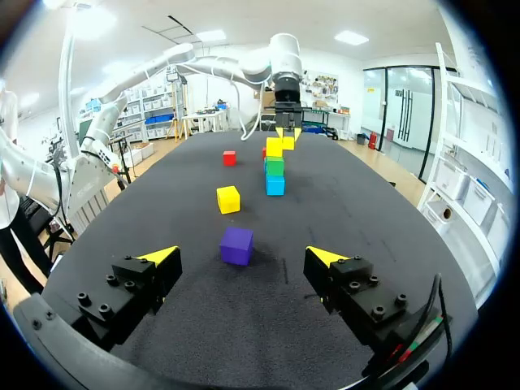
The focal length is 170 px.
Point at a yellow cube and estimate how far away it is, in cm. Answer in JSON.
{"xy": [228, 197], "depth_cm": 25.4}
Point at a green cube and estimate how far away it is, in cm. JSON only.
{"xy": [275, 162], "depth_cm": 30.0}
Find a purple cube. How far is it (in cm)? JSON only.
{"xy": [237, 240], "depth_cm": 17.5}
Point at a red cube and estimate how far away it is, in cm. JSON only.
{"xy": [230, 156], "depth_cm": 42.8}
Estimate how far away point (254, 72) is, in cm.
45.6
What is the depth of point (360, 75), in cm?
339.3
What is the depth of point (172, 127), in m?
4.10
